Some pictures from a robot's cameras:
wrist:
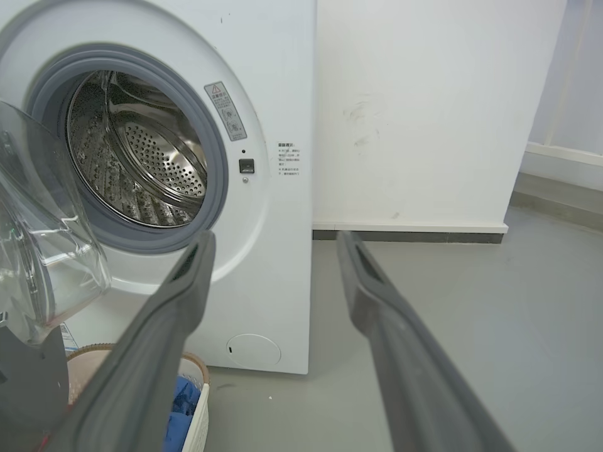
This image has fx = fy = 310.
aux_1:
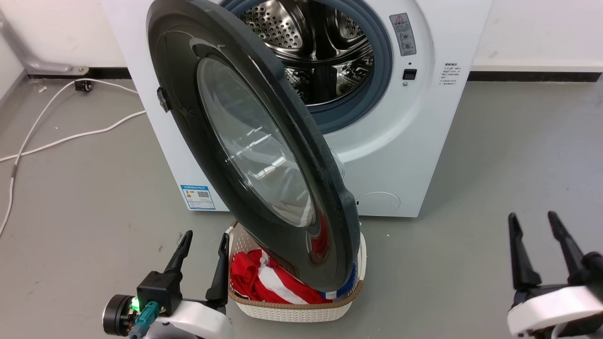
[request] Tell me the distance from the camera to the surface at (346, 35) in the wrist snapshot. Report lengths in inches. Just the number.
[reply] 35.0
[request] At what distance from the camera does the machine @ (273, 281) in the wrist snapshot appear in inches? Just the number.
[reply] 21.3
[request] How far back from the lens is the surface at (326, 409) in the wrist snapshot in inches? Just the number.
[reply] 24.8
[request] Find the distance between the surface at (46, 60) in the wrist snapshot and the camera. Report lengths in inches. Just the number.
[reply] 15.6
